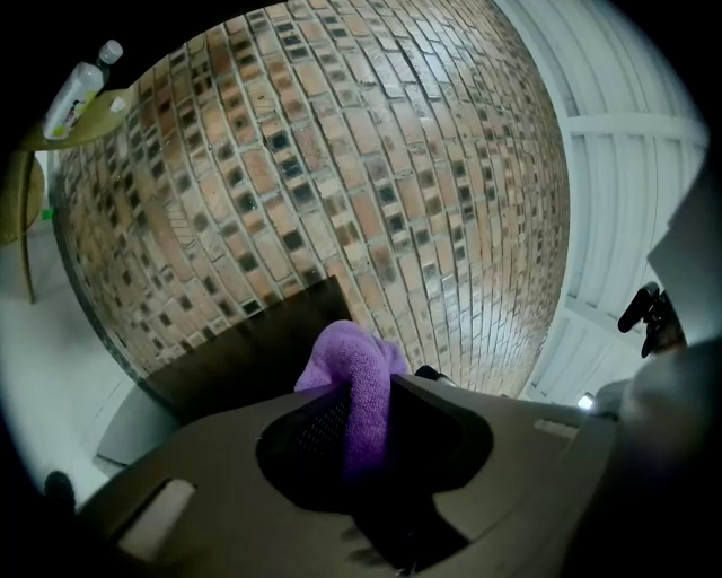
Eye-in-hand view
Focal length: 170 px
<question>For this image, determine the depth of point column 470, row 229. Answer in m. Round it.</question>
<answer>0.47 meters, roughly.</answer>
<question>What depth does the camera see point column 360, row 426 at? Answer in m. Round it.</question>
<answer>Around 0.08 meters.</answer>
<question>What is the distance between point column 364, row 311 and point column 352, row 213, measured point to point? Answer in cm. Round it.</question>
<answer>~26 centimeters</answer>
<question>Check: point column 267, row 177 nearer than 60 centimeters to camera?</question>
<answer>yes</answer>
